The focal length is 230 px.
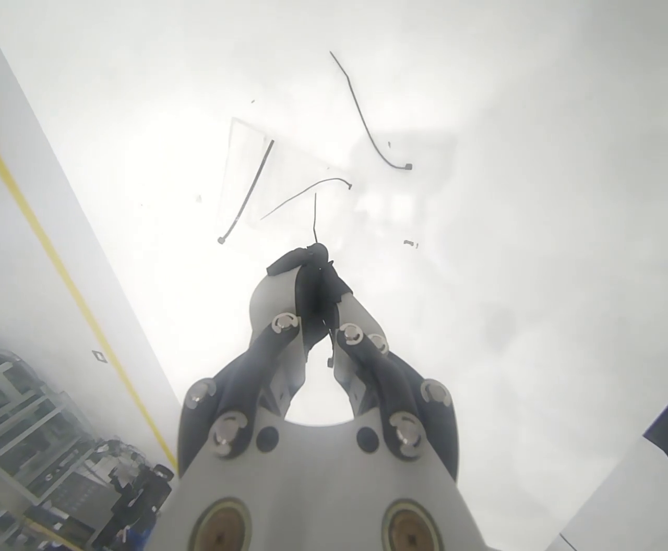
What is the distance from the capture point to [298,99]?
0.573ft

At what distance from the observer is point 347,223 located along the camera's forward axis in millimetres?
203

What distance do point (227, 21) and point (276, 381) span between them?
0.240 metres

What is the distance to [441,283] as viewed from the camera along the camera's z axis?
0.200 m

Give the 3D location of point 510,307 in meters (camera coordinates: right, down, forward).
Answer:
(0.155, 0.027, 0.191)

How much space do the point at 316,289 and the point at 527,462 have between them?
1.074 feet

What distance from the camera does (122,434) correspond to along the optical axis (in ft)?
8.747

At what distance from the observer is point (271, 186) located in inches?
8.25

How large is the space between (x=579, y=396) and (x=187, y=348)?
0.460 metres

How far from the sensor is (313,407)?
329 millimetres

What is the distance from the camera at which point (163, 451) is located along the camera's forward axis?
252.2 cm

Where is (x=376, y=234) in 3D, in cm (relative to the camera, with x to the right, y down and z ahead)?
(4.7, -3.4, 20.0)

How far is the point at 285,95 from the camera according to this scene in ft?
0.578

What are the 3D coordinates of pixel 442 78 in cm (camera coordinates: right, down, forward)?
(7.6, -12.3, 14.6)

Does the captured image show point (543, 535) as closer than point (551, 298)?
No

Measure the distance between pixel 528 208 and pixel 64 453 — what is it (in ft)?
15.904

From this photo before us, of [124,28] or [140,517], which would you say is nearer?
[124,28]

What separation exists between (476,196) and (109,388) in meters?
3.180

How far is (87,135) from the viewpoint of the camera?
242 mm

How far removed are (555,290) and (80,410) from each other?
4.192 metres

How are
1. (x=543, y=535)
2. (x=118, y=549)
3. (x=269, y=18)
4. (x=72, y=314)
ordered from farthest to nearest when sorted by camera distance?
(x=118, y=549), (x=72, y=314), (x=543, y=535), (x=269, y=18)

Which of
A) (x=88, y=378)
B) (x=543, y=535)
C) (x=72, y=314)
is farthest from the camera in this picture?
(x=88, y=378)

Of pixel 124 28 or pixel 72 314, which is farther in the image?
pixel 72 314
